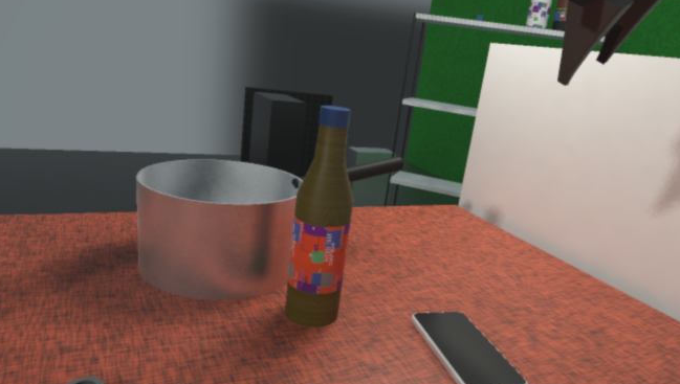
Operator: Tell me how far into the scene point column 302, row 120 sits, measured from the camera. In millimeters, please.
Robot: Point column 302, row 120 sits about 2402 millimetres away.
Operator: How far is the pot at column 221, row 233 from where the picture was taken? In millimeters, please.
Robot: Approximately 559 millimetres.
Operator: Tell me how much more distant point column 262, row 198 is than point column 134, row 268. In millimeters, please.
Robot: 107 millimetres more distance.
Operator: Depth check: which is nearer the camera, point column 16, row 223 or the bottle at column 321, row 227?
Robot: The bottle at column 321, row 227 is closer.
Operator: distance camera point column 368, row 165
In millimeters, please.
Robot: Maybe 737 millimetres.
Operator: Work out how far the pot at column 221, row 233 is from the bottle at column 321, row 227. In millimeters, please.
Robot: It's about 116 millimetres.
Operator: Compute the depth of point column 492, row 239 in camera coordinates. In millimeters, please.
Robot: It's about 904 millimetres away.
